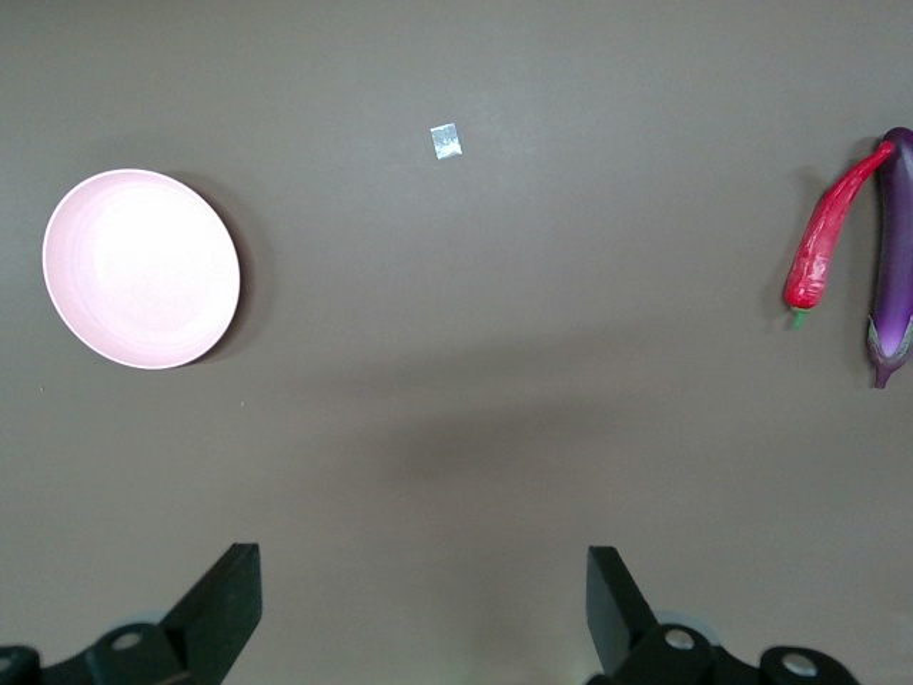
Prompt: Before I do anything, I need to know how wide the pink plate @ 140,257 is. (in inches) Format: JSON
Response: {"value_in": 7.7}

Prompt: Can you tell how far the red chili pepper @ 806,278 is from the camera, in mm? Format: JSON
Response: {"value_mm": 535}

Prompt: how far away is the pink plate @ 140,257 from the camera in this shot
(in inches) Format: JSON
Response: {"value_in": 22.0}

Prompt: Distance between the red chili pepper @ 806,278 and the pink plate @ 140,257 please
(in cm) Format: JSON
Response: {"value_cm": 66.4}

